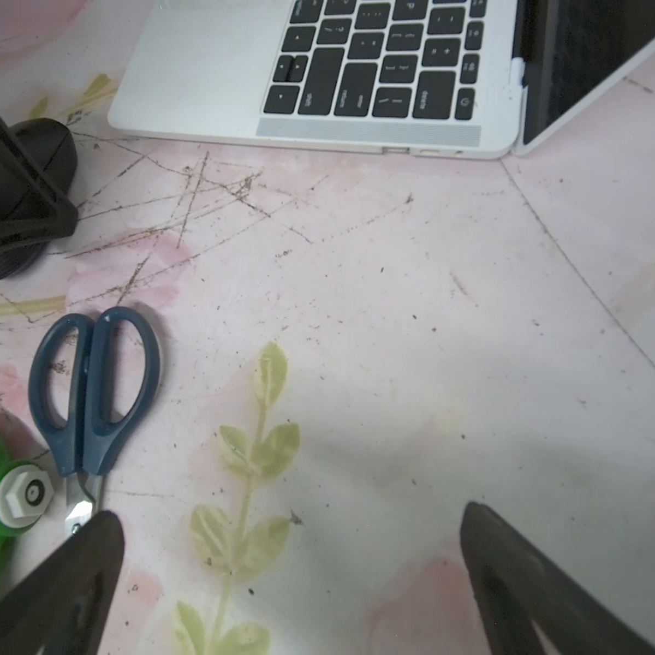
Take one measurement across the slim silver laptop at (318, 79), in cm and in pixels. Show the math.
Real size ≈ 24.1 cm
Edges: (122, 79), (621, 79)
Apparent size = 621 - 122 = 499 px
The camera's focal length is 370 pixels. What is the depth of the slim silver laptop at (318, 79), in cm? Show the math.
Depth = focal length × real size / apparent size = 370 × 24.1 / 499 = 17.9 cm
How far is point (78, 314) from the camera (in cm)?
18.0
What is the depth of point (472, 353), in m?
0.147
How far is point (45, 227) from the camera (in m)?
0.186
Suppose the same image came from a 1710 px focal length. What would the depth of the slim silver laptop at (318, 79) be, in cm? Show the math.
Depth = focal length × real size / apparent size = 1710 × 24.1 / 499 = 82.6 cm
